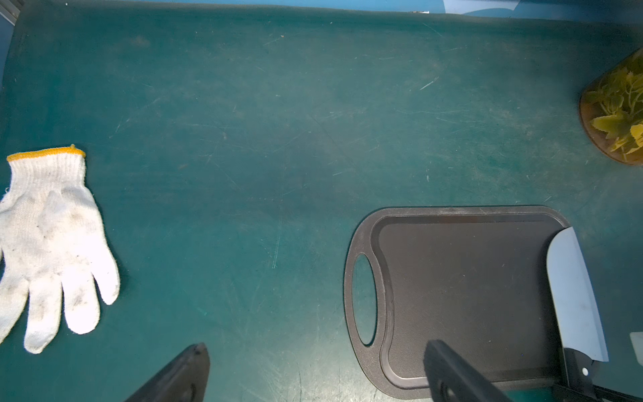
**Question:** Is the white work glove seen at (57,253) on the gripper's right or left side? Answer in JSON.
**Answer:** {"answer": "left"}

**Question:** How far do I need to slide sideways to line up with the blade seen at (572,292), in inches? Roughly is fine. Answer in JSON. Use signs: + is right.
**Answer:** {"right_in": 13}

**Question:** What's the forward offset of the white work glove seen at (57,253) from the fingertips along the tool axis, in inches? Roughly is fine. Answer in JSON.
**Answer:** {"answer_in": 5}

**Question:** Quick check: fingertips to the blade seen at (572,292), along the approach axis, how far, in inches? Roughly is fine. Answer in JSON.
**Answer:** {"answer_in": 6}

